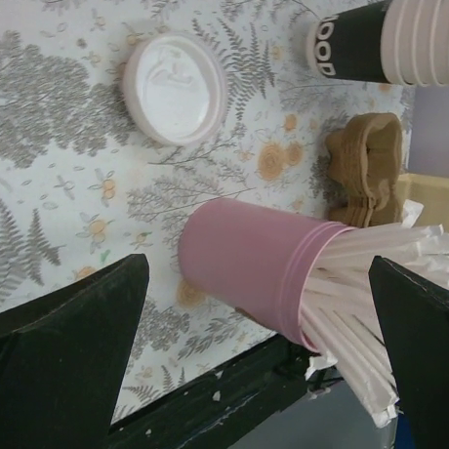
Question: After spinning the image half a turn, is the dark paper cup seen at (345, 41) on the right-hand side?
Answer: no

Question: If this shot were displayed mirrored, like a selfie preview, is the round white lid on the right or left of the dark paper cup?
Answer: right

